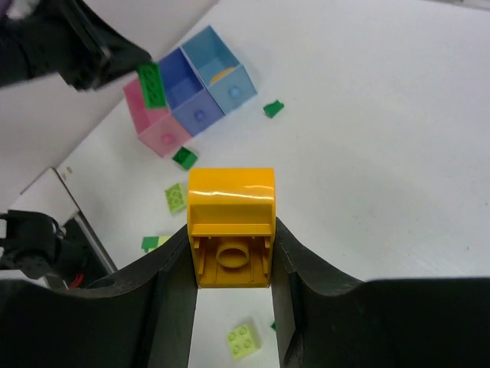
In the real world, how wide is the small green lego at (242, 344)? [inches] 1.3 in.
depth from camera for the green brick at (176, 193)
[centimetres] 50.9 cm.
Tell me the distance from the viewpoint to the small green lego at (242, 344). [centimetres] 36.8 cm.
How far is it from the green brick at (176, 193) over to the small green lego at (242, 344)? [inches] 10.1 in.
